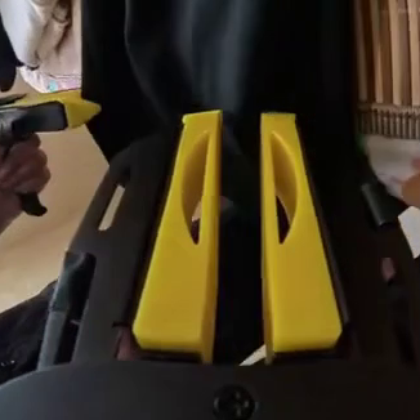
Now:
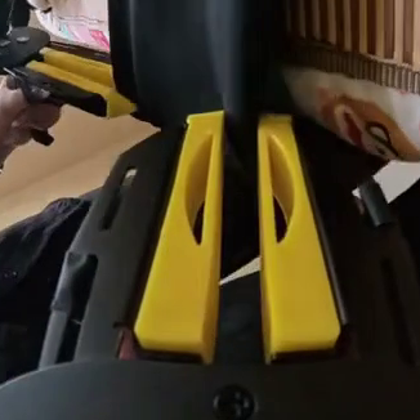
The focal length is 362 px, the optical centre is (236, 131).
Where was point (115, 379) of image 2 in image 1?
on the gripper
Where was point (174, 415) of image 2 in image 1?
on the gripper
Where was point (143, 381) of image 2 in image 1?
on the gripper
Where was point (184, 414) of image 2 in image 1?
on the gripper
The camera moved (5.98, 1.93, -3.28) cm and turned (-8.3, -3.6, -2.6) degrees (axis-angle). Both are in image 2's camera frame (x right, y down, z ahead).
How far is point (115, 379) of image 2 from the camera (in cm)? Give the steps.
Match in image 1: it moves with the camera, so can't triangulate
Depth by eye: about 4.7 cm
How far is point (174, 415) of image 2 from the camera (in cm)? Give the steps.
Match in image 1: it moves with the camera, so can't triangulate
Depth by eye: about 4.3 cm
